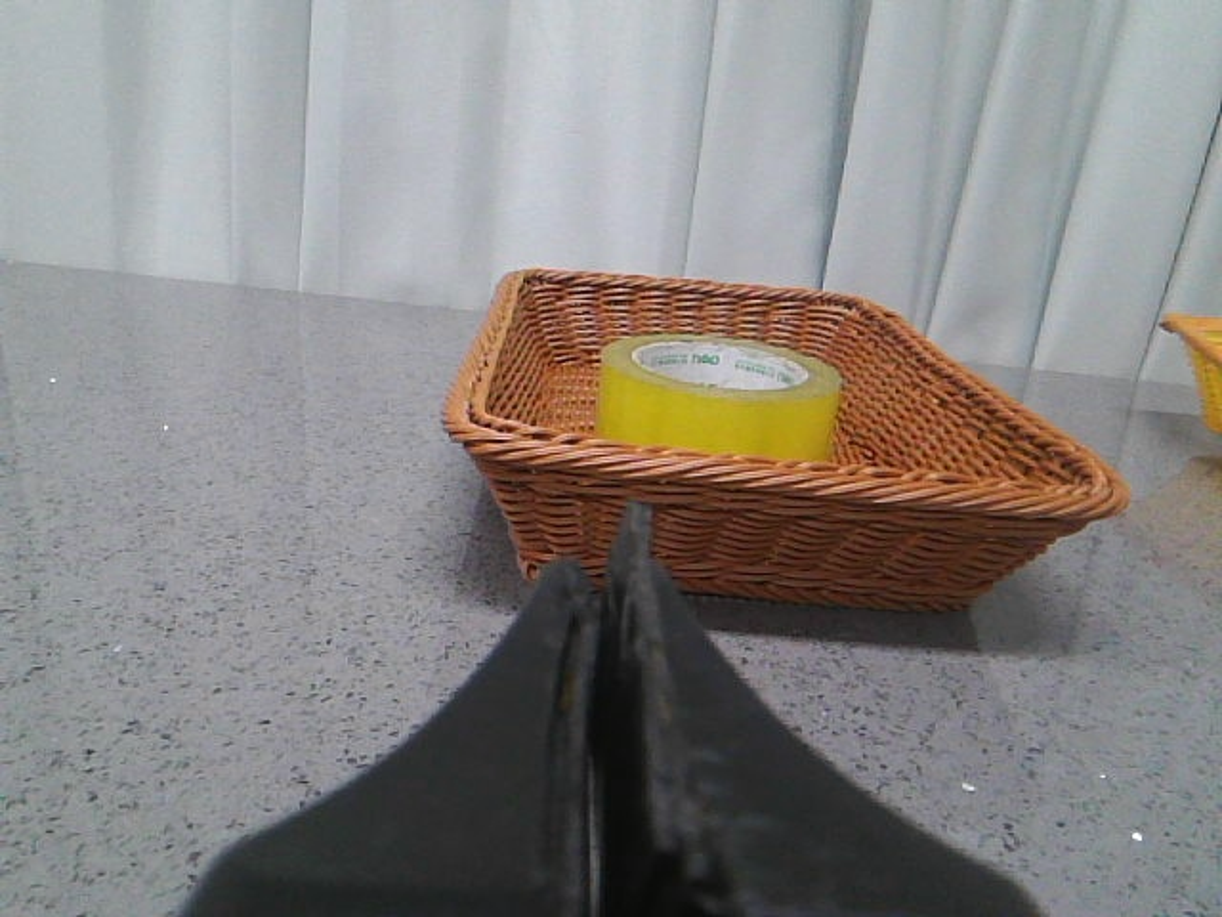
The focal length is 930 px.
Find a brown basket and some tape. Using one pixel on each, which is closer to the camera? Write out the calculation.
Brown basket: pixel (804, 514), depth ≈ 31.1 cm
Tape: pixel (718, 398), depth ≈ 38.6 cm
Compare the depths: 31.1 < 38.6
Closer: brown basket
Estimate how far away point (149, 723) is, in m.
0.256
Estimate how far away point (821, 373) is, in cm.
43.5
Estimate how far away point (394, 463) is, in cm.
44.9
